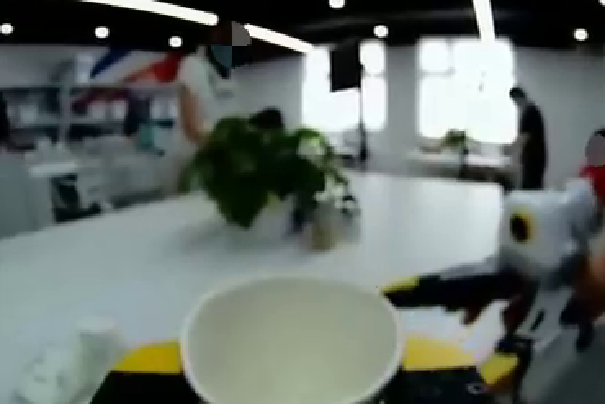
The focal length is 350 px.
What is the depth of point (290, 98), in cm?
584.2
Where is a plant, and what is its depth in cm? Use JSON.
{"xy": [244, 167], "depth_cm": 73.0}
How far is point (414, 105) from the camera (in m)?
4.989
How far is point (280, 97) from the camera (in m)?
5.935
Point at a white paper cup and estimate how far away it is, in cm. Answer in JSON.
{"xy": [288, 359], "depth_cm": 10.6}
